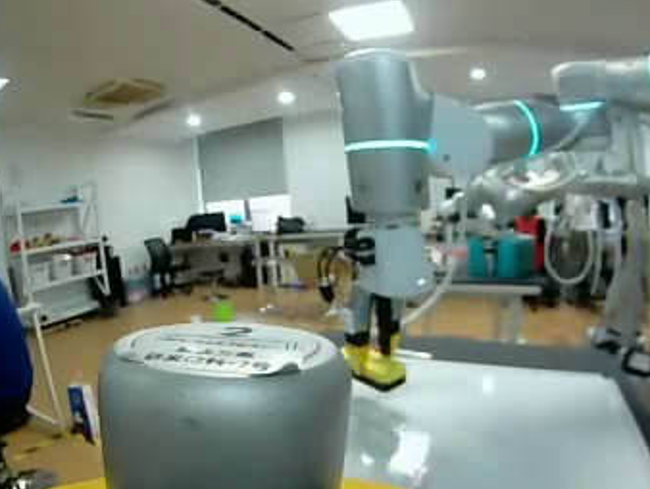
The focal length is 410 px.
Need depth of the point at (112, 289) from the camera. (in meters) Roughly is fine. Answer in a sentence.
It's 4.7 m away.
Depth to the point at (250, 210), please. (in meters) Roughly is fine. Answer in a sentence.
The depth is 5.8 m.
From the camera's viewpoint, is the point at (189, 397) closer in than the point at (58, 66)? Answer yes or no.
yes
